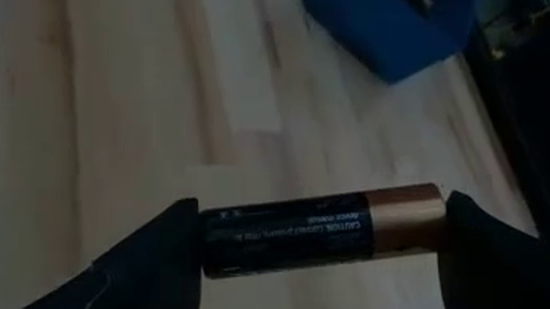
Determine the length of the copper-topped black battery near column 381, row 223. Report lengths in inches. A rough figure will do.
2 inches.
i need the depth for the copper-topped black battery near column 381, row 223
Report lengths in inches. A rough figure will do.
Somewhere near 4 inches.
